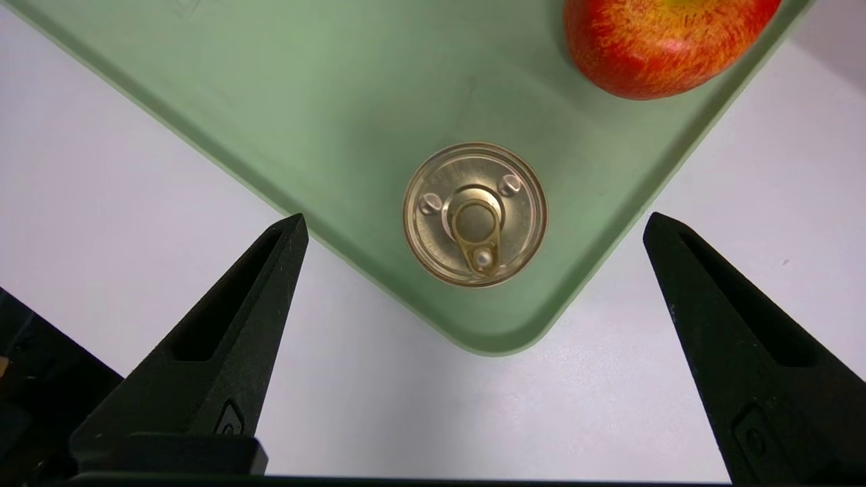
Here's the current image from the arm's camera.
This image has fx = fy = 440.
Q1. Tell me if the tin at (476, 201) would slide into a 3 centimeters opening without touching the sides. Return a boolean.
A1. False

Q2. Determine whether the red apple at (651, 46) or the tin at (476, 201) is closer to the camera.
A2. The red apple

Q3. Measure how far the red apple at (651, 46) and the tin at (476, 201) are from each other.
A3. 9.0 centimeters

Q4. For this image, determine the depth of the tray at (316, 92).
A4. 23.1 centimeters

